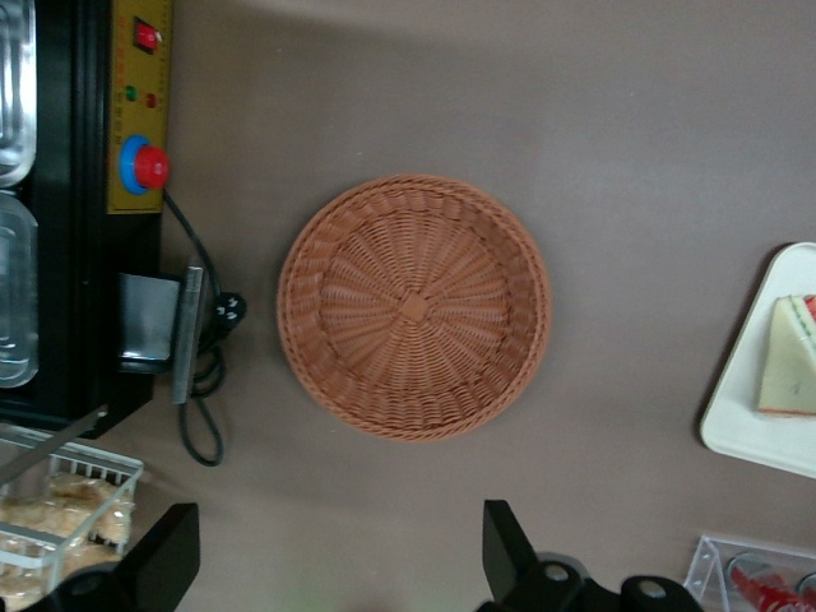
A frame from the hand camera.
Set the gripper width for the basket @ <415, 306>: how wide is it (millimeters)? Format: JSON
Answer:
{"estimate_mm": 292}
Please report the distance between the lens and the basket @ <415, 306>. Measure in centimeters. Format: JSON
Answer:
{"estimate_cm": 56.7}
